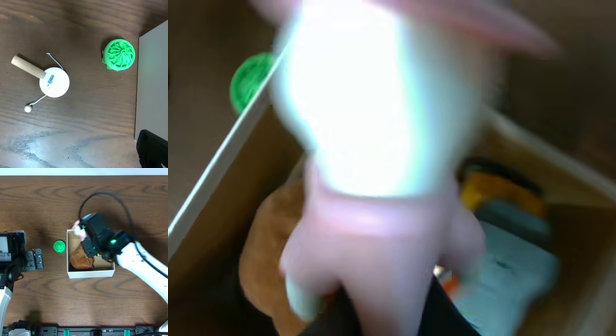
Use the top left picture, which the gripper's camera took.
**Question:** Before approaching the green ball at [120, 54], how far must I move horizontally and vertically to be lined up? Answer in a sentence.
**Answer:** To center the green ball at [120, 54] on the tool axis, the gripper moves 9.3 cm right and 0.8 cm up.

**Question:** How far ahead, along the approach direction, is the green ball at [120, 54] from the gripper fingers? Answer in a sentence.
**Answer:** The approach-axis offset between the TCP and the green ball at [120, 54] is 17.1 cm.

